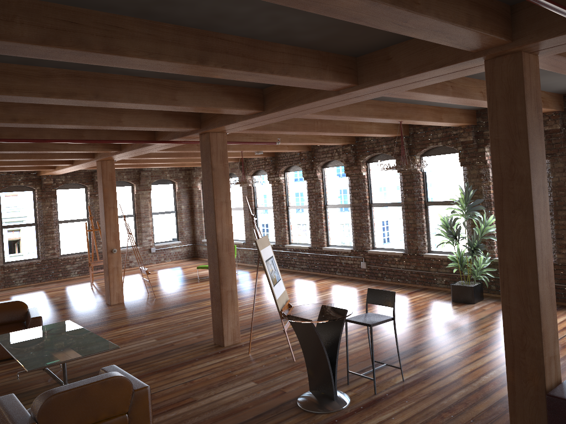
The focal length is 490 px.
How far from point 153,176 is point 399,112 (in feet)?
35.2

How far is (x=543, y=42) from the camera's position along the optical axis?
3.41 m

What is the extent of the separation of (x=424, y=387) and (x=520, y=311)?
1.89 metres

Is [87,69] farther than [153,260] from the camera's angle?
No

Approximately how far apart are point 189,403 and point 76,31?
3900mm

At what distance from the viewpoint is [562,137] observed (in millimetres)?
7733

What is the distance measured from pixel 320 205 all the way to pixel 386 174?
4.89m

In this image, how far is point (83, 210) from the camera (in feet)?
49.1

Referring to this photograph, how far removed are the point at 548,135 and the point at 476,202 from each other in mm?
1536

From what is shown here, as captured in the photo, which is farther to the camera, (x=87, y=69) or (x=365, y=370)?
(x=365, y=370)

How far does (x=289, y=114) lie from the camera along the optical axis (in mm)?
5876

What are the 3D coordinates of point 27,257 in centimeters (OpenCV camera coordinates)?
(-725, 194, 1391)

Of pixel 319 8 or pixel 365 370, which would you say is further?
pixel 365 370

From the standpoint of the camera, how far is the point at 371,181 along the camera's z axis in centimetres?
1115

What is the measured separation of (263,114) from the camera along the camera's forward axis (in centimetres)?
580

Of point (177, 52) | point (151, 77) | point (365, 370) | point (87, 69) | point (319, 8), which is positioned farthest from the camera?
point (365, 370)

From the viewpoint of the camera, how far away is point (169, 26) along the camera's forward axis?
11.2 feet

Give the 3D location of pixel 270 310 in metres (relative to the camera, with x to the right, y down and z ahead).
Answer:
(-0.24, 2.22, 8.96)

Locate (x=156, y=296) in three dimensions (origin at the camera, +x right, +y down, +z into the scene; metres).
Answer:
(-2.83, 2.41, 10.96)

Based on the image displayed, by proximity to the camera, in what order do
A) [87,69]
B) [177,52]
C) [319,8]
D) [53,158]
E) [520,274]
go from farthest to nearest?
[53,158] > [87,69] > [520,274] > [177,52] > [319,8]

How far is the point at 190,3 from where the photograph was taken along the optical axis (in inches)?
121

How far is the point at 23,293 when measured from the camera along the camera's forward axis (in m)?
12.5

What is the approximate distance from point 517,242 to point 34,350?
515cm
